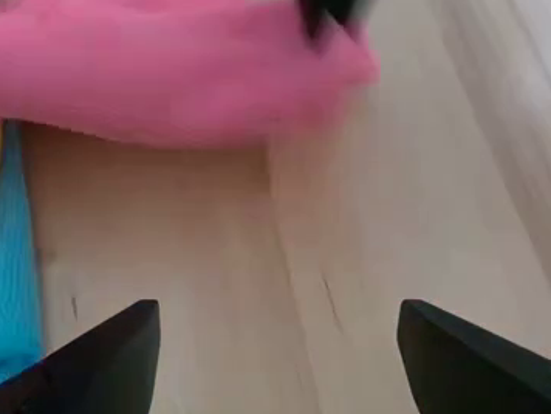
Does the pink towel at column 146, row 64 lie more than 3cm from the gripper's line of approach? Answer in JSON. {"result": true}
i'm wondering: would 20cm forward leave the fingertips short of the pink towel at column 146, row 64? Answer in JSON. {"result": false}
